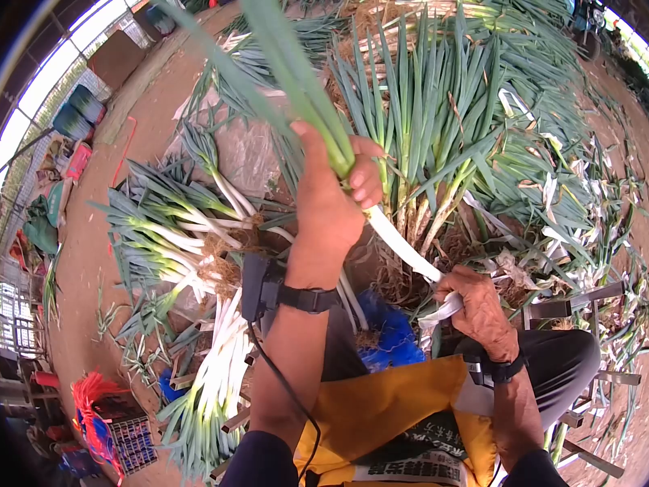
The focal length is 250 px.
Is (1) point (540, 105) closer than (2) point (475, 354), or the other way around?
(2) point (475, 354)

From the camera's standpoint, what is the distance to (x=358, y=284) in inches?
31.12

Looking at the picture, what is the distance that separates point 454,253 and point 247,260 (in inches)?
28.33

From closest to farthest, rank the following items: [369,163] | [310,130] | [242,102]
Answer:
[310,130]
[369,163]
[242,102]

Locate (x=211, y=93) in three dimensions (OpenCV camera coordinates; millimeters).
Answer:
(-705, -896, 1197)

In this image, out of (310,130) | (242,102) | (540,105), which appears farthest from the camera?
(242,102)

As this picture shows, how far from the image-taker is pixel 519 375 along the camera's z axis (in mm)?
236

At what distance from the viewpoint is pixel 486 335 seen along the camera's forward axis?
0.271 m

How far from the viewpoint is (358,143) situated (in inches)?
9.04

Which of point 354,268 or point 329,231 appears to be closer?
point 329,231

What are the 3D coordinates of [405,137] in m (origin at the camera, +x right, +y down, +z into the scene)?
(0.241, -0.327, 0.688)

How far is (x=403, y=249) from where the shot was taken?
0.301 m

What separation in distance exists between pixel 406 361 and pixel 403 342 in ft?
0.205

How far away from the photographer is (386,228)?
0.932 ft

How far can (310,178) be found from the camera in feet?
0.717

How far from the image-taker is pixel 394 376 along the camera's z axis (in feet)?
1.166

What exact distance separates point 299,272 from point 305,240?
0.032 metres

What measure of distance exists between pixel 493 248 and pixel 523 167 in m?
0.297

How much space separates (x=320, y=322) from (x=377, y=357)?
525mm

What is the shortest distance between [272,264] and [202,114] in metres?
1.345

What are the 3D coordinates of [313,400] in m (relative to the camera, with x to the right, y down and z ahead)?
(-0.018, 0.196, 0.270)

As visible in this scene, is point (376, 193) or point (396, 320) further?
point (396, 320)

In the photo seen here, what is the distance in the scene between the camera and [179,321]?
2.876 ft
